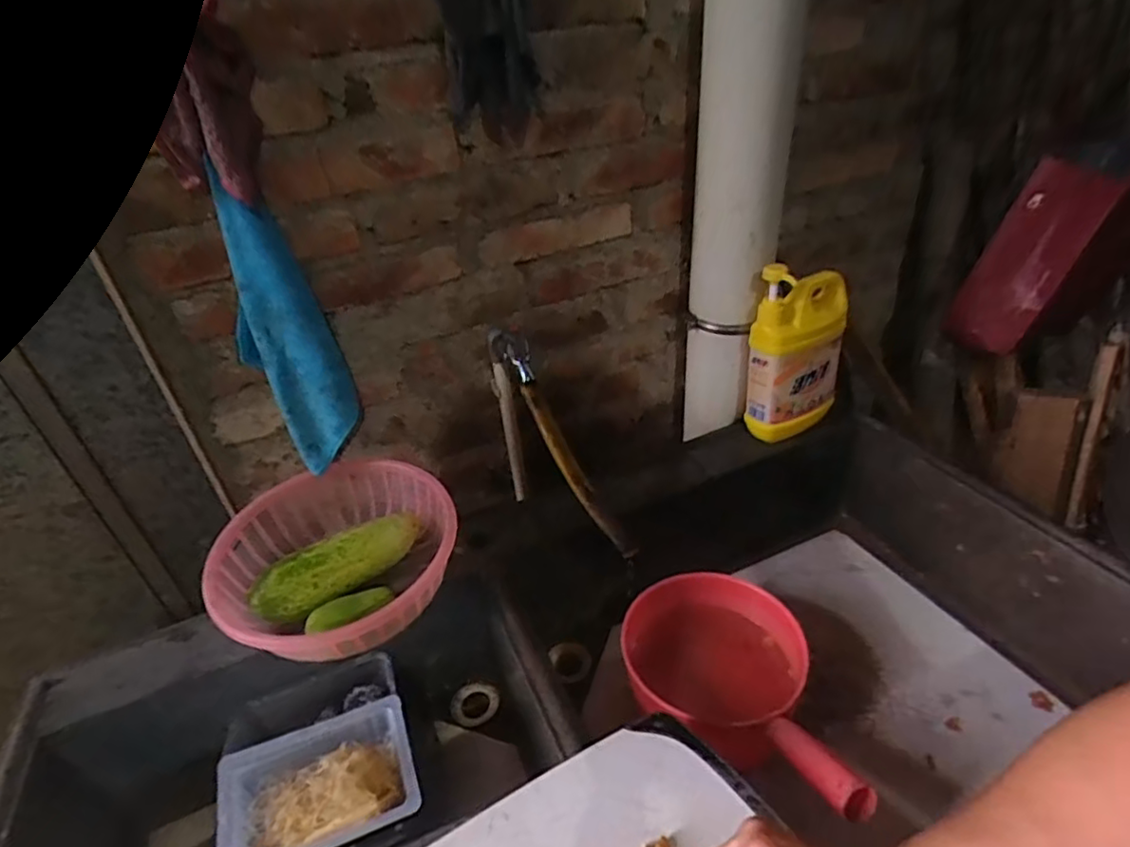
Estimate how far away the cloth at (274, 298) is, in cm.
67.0
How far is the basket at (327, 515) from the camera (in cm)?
70.2
